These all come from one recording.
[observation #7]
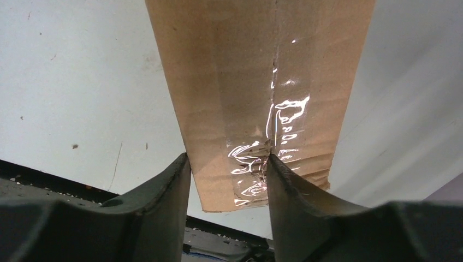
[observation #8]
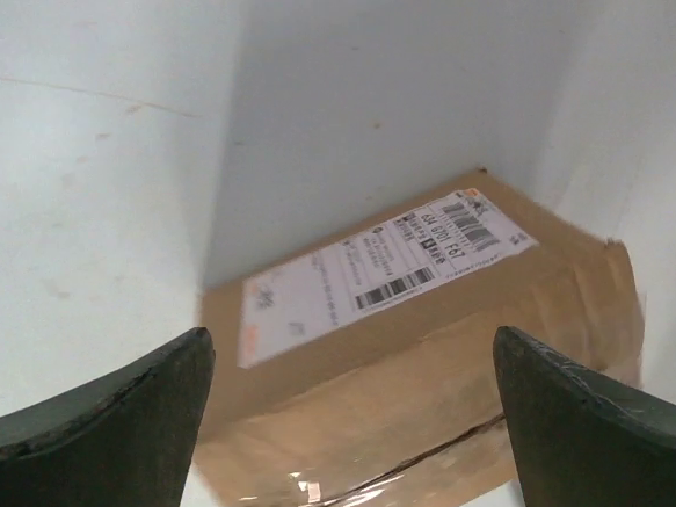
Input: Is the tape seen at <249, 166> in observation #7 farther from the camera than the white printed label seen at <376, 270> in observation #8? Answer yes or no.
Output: no
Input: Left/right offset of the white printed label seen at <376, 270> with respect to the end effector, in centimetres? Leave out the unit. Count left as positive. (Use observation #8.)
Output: -1.0
